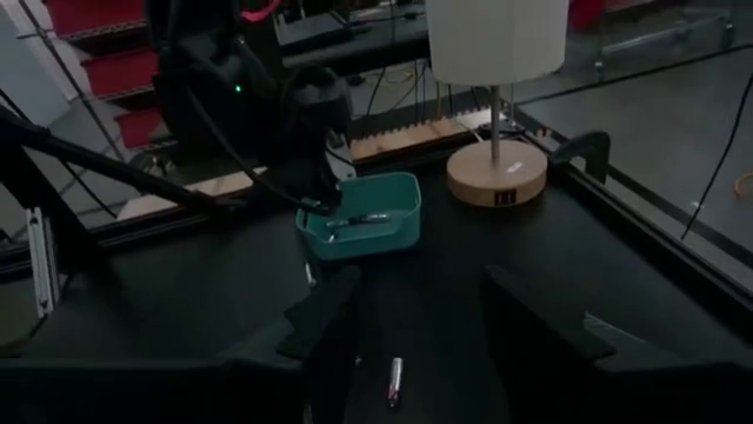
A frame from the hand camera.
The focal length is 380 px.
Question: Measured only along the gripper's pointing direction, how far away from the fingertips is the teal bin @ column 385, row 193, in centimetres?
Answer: 41.0

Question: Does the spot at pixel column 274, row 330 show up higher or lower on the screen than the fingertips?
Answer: lower

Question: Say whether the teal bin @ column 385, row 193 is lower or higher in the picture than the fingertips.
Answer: higher

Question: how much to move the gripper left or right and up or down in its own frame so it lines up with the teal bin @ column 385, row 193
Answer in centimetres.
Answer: left 0.4, then down 10.5

